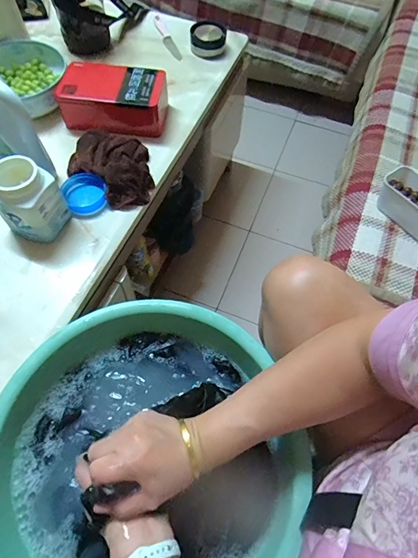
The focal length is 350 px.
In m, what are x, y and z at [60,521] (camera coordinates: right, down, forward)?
(-0.191, 0.312, 0.452)

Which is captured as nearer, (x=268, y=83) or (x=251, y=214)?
(x=251, y=214)

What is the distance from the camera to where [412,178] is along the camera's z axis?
693mm

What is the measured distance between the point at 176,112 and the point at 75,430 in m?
0.648

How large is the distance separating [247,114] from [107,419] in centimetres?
128.4

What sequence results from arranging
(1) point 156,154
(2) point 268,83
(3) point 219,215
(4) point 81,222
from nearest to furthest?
(4) point 81,222, (1) point 156,154, (3) point 219,215, (2) point 268,83

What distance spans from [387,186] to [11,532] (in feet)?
2.613

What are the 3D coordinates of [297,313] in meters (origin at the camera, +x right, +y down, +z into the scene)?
(0.109, 0.043, 0.434)

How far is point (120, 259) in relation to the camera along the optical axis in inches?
24.86

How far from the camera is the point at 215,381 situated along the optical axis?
540 millimetres

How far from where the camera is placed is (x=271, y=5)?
1.170 m

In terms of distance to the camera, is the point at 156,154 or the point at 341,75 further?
the point at 341,75

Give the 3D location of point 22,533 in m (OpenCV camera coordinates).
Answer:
(-0.233, 0.317, 0.438)

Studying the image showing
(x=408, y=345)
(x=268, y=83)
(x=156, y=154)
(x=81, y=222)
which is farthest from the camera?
(x=268, y=83)

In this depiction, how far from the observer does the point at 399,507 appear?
254 mm

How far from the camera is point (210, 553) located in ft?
1.435

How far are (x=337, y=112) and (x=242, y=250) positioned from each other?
0.777m

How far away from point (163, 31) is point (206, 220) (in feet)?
1.746

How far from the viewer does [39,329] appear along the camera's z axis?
1.731 ft

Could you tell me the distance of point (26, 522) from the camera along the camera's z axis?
0.445 metres

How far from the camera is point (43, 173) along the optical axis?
1.766 feet

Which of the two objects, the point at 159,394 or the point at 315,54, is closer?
the point at 159,394

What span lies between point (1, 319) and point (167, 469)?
34.8 cm
